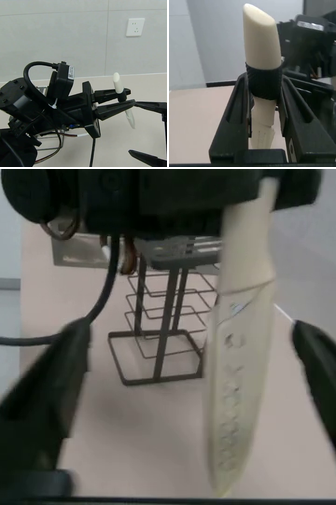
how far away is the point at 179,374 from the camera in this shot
approximately 0.485 m

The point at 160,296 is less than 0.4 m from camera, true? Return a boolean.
false

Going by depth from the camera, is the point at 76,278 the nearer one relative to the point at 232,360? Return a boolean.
false

